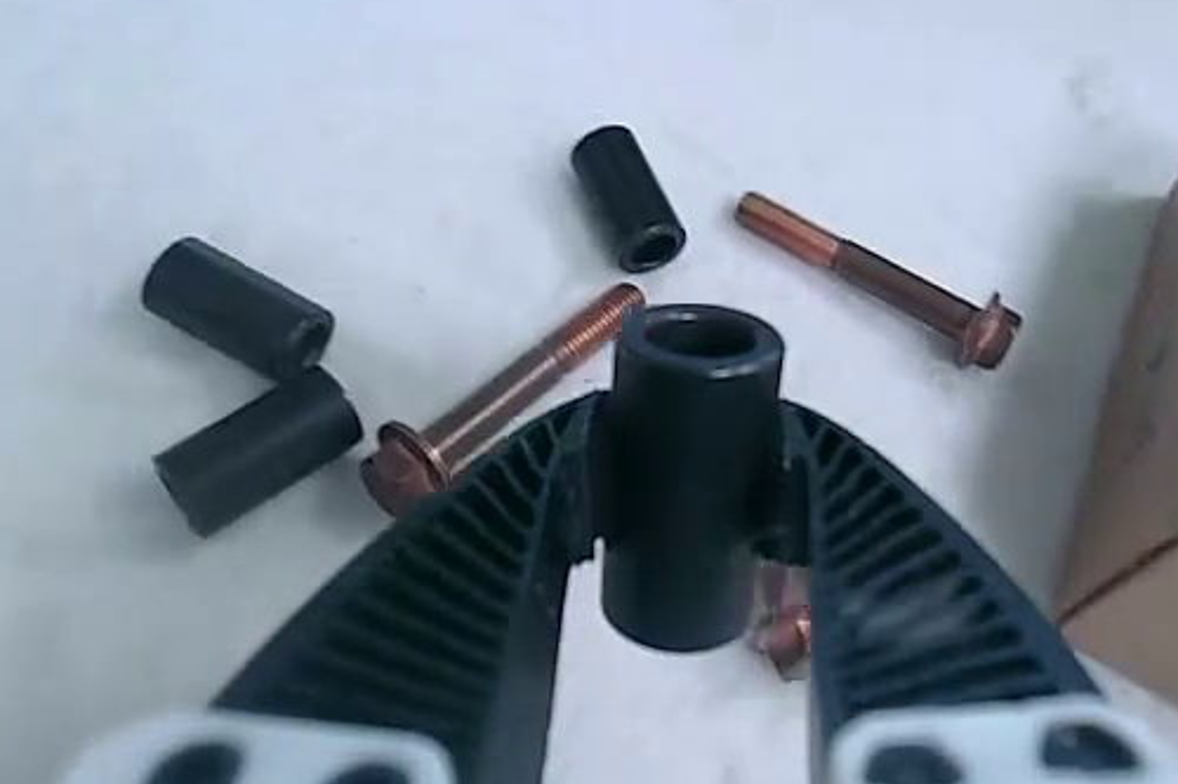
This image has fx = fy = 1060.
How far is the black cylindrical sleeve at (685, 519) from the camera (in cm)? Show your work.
True span: about 4.2 cm
Edge pixels: (680, 651), (695, 305)
Apparent span = sqrt((695 - 680)^2 + (651 - 305)^2) = 346 px
Depth = focal length * true span / apparent span = 1060 * 4.2 / 346 = 12.9 cm
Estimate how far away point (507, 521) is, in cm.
10.6
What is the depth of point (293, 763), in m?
0.073
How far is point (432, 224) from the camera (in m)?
0.252
